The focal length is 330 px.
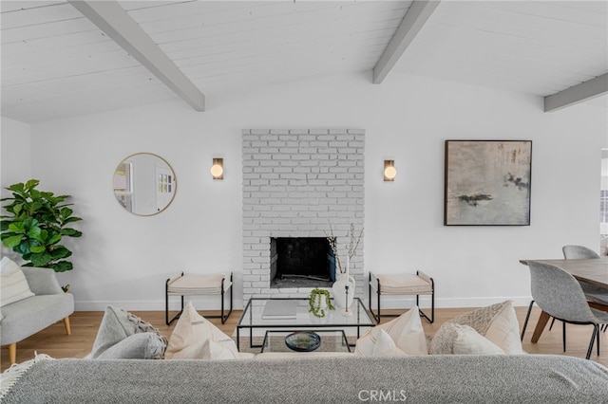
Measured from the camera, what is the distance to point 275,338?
265 centimetres

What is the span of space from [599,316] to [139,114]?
4.53 metres

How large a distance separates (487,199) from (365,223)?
4.69 ft

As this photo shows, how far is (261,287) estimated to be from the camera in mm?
3680

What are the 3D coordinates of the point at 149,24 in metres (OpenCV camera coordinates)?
(-0.97, -1.12, 2.09)

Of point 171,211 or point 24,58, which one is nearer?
point 24,58

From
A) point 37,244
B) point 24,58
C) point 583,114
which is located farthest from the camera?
point 583,114

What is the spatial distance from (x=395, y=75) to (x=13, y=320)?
412 cm

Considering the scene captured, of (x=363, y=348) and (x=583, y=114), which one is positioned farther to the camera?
(x=583, y=114)

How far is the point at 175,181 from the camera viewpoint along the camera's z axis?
3693mm

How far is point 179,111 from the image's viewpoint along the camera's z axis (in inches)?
145

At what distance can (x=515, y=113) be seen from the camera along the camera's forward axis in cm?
382

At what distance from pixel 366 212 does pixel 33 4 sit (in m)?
3.16

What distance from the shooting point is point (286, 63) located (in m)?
3.14

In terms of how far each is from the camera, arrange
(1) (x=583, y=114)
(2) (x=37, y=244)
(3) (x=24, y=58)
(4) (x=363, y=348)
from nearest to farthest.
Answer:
(4) (x=363, y=348)
(3) (x=24, y=58)
(2) (x=37, y=244)
(1) (x=583, y=114)

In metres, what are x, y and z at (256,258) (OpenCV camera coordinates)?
(-0.52, 0.63, 3.69)

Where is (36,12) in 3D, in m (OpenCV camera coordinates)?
(-1.45, -1.03, 1.80)

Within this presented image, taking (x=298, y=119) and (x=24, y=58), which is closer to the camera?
(x=24, y=58)

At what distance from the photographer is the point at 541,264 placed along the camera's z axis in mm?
2520

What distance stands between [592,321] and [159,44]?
3.63m

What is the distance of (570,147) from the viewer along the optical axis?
12.6 ft

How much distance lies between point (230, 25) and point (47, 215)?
2648 millimetres

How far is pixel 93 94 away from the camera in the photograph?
311 centimetres
